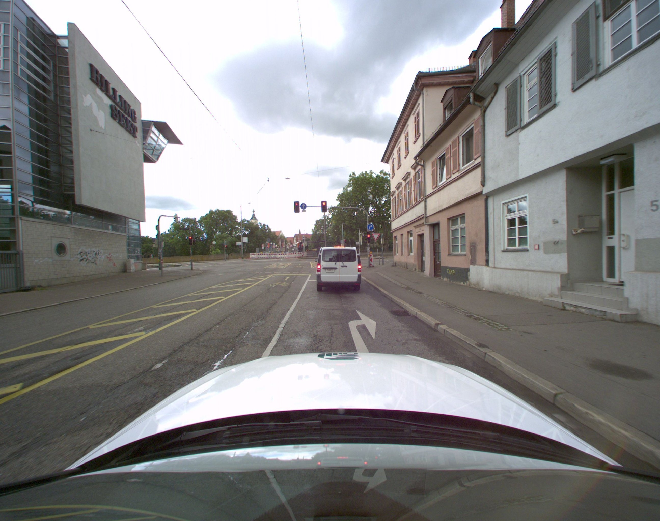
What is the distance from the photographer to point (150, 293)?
35.1 feet

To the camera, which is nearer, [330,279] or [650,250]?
[650,250]

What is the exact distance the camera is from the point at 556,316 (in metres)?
5.21

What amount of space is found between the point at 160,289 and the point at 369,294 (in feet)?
33.7

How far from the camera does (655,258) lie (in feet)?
14.7

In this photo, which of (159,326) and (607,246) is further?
(607,246)

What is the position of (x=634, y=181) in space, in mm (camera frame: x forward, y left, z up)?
(4734, -5758, 1467)

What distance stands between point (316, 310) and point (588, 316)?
610cm

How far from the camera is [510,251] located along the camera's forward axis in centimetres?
816

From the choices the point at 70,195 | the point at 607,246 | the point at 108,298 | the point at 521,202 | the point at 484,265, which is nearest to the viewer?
the point at 607,246

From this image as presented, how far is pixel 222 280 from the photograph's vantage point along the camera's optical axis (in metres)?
14.7

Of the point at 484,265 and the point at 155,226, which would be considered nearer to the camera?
the point at 484,265

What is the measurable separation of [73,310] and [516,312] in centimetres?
1284

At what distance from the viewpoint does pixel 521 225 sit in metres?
7.74

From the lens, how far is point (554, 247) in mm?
6486

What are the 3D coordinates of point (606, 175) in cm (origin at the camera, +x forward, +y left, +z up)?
(621, -684, 208)

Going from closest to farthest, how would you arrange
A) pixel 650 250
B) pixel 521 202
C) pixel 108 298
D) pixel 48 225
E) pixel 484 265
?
1. pixel 650 250
2. pixel 521 202
3. pixel 484 265
4. pixel 108 298
5. pixel 48 225

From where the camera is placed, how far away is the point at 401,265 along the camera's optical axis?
21.1 meters

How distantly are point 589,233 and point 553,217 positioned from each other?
2.77ft

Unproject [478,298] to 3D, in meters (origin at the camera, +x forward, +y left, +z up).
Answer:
(7.68, -4.46, -1.20)

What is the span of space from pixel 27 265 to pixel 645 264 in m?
23.3

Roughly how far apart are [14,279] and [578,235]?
23.2 metres

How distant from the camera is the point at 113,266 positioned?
19909 mm
